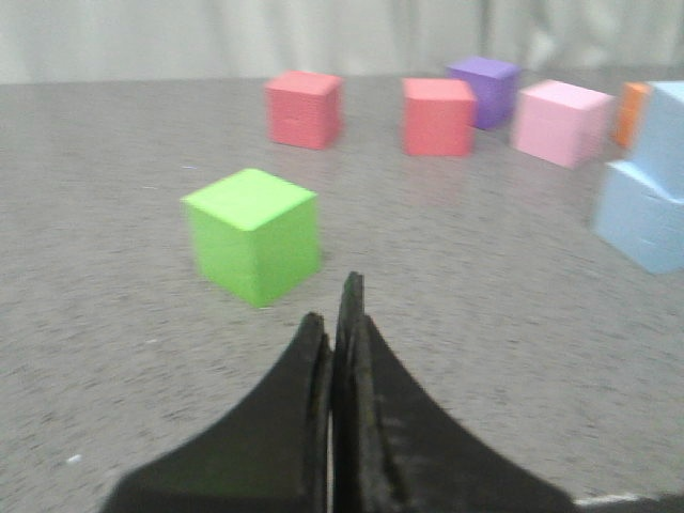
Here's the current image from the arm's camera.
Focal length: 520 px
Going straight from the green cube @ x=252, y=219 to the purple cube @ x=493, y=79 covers 36 cm.
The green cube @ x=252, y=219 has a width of 8 cm.
